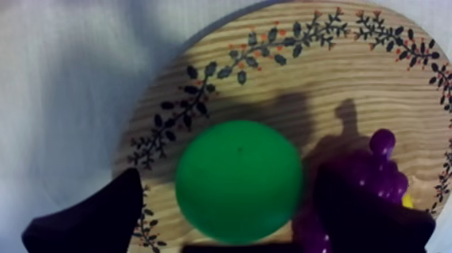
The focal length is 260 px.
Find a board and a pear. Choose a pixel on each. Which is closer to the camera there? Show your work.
Board: at (269, 87), depth ≈ 15.4 cm
Pear: at (239, 179), depth ≈ 12.7 cm
Depths: 12.7 < 15.4
Closer: pear
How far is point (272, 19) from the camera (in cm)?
13.4
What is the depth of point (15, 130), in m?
0.165
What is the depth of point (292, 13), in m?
0.132
